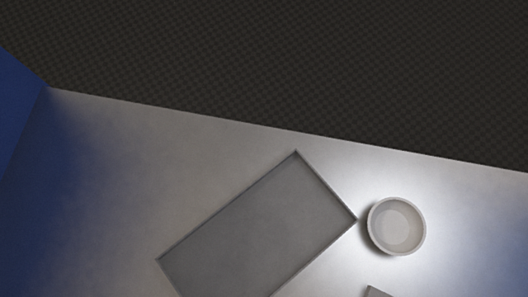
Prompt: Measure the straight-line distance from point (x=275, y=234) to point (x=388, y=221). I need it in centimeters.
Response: Approximately 21 centimeters

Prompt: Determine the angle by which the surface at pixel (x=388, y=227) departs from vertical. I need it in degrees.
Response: Approximately 90°

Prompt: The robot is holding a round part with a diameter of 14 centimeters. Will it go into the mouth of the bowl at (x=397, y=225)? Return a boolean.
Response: False

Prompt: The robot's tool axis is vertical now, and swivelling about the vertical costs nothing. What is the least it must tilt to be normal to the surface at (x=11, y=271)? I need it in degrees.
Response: Approximately 0°

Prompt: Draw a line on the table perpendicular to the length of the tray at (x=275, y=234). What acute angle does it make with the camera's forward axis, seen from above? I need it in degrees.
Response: Approximately 39°

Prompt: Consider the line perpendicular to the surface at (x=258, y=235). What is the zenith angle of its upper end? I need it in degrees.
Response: Approximately 0°

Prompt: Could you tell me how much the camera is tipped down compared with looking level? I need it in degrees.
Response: Approximately 72°

